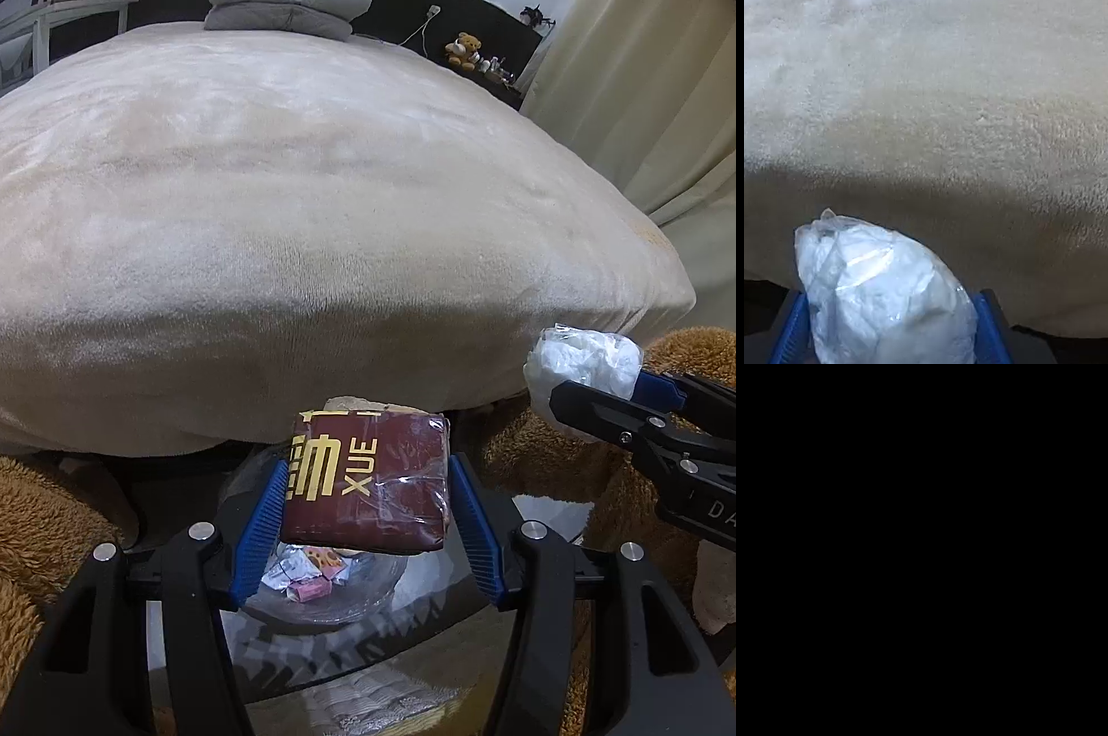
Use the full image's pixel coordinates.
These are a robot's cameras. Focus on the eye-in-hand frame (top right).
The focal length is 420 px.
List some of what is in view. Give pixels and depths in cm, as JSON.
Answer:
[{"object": "crumpled white plastic bag", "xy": [885, 313], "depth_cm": 9.2}]

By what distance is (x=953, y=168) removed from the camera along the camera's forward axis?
0.208 m

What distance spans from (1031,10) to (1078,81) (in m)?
0.058

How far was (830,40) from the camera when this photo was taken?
24.2cm

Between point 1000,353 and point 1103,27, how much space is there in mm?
212

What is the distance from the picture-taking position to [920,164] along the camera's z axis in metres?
0.210

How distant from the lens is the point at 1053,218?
0.211 metres

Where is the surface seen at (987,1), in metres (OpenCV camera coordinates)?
(0.039, -0.110, 0.240)

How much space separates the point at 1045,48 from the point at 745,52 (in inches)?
7.28

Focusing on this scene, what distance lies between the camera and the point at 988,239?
0.751 feet

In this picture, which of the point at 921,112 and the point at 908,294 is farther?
the point at 921,112

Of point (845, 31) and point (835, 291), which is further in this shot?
point (845, 31)

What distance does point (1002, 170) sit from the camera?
20.5 cm

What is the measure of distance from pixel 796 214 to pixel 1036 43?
17.2cm

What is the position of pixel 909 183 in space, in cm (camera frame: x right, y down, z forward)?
(-0.8, 0.1, 21.2)

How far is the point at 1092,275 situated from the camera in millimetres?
234

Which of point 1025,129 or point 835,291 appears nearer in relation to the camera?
point 835,291

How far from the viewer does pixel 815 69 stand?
0.232 metres
